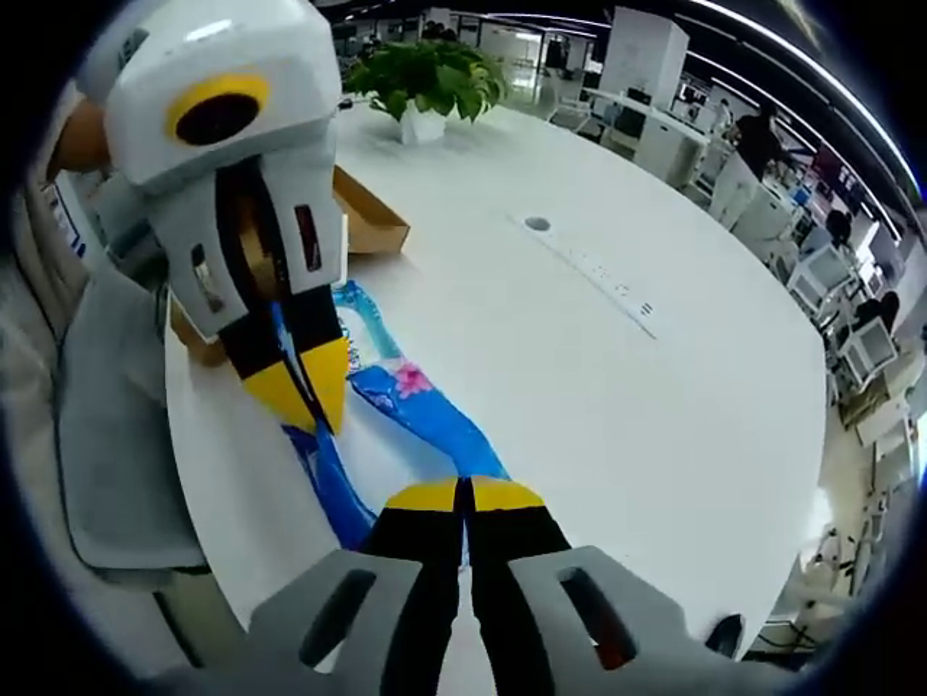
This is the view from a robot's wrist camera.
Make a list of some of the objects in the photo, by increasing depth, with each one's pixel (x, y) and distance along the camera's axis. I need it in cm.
brown cardboard box: [374, 228], 31.5 cm
white power strip: [623, 296], 37.2 cm
white cabinet: [664, 151], 194.5 cm
gray office chair: [572, 115], 202.1 cm

